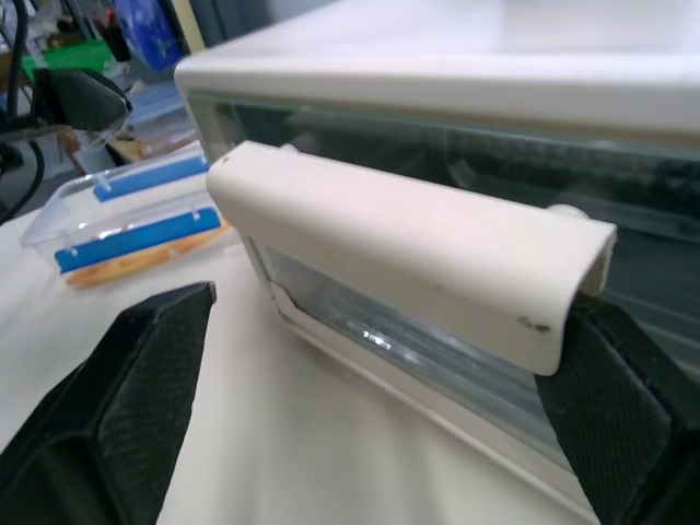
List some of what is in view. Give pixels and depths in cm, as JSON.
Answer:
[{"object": "food container", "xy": [132, 224], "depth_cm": 37.8}, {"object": "handle", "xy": [405, 246], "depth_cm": 9.2}]

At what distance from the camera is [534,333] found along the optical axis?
75 millimetres

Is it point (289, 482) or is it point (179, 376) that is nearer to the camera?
point (179, 376)

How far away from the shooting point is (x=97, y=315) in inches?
15.62

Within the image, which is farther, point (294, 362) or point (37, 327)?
point (37, 327)

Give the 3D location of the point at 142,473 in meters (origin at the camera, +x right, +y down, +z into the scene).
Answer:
(-0.031, 0.032, 0.065)

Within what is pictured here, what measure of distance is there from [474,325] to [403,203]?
32 mm

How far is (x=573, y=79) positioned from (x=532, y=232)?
0.029m

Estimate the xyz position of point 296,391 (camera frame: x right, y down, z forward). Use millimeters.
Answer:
(-29, 81, 270)

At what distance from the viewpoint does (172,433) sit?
3.02 inches

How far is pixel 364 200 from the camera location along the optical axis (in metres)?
0.106

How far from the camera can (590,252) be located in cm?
7.4

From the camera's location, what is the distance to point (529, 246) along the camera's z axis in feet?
0.256

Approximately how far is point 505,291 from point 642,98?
4.1cm

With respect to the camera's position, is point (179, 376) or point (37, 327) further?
point (37, 327)

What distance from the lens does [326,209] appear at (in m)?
0.111

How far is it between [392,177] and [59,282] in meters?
0.473

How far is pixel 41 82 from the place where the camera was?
0.207m
